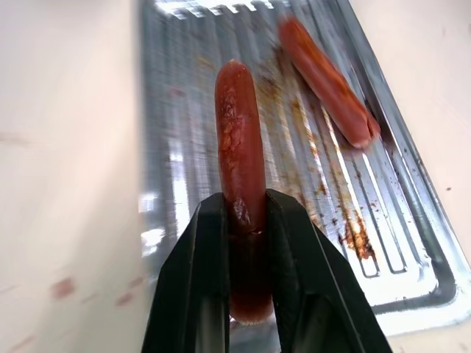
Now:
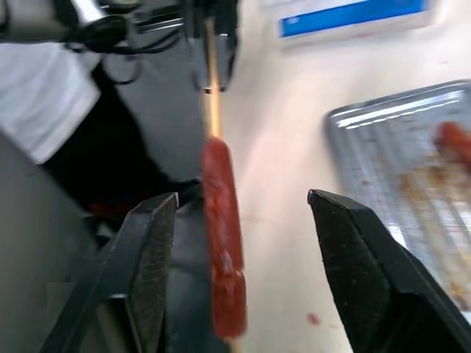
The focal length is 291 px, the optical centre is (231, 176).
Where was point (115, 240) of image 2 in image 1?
on the gripper
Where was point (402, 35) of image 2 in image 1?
out of view
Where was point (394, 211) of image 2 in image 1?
[206, 134]
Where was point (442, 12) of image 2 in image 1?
out of view
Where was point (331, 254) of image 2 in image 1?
on the gripper
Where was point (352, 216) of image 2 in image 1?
on the gripper
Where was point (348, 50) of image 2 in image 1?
out of view
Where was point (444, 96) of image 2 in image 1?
out of view
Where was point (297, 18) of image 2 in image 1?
out of view
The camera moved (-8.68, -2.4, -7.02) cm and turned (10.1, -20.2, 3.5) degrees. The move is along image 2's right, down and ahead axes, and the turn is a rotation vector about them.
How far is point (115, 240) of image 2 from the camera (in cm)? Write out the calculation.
In image 1: it moves with the camera, so can't triangulate
Depth by eye ~ 6.7 cm
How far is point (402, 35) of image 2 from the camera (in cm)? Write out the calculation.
In image 1: out of view, so can't triangulate
Depth by eye ~ 31.8 cm
